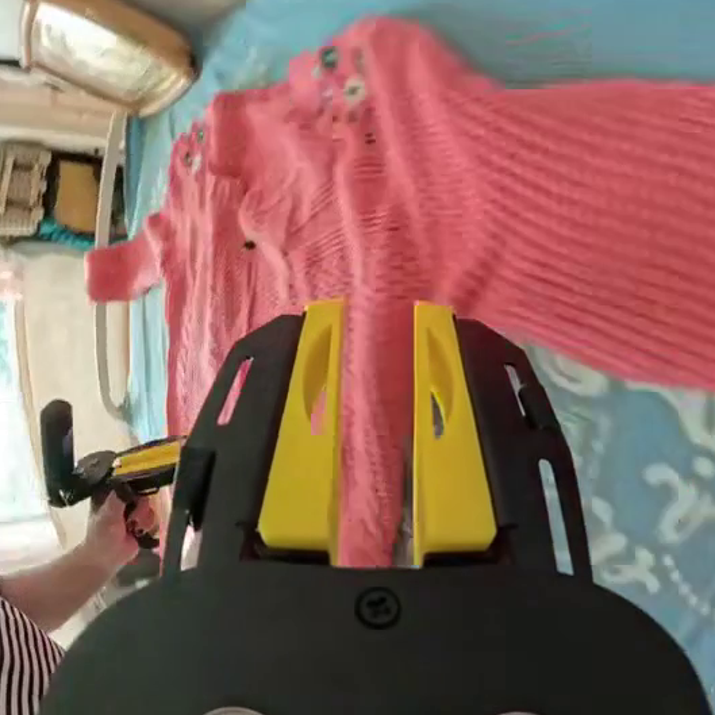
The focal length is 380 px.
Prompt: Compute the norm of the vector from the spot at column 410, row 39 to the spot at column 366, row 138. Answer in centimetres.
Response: Roughly 6.8 cm in a straight line.

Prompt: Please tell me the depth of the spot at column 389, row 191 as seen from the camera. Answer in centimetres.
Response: Depth: 21.1 cm.

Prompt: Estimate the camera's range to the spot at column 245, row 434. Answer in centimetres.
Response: The camera is 7.8 cm from the spot at column 245, row 434.

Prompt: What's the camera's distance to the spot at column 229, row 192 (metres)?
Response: Maybe 0.355 m.

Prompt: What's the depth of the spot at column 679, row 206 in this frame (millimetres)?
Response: That's 112 mm.

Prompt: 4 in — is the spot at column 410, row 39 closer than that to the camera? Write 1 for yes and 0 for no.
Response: 0

